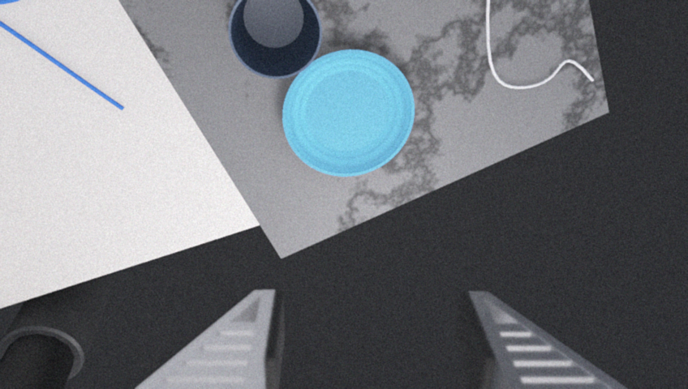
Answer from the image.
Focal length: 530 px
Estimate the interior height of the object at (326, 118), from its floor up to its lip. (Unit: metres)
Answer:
0.012 m
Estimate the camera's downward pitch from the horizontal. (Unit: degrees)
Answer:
61 deg
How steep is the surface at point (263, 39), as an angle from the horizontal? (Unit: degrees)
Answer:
1 deg
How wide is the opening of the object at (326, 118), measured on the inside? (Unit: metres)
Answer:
0.124 m
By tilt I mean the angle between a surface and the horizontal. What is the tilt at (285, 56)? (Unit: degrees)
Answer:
80 deg
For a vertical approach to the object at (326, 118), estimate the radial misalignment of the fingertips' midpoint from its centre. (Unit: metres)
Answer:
0.120 m
